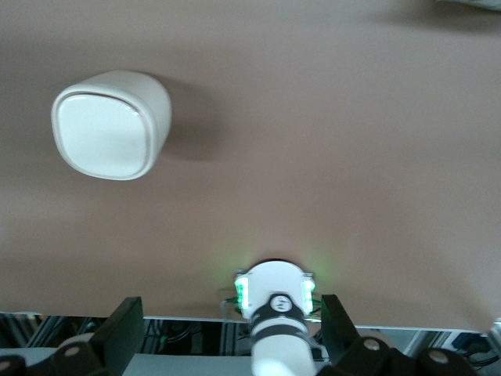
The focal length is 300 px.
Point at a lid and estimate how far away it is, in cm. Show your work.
Location: (103, 135)
Edges: (55, 136), (153, 136)
Span in the image = 153 - 55 = 98 px
True span ≈ 13.1 cm
Depth = focal length × true span / span in the image = 300 × 13.1 / 98 = 40.1 cm
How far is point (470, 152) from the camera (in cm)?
56.9
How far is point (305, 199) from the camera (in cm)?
62.2
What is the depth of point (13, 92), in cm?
50.0
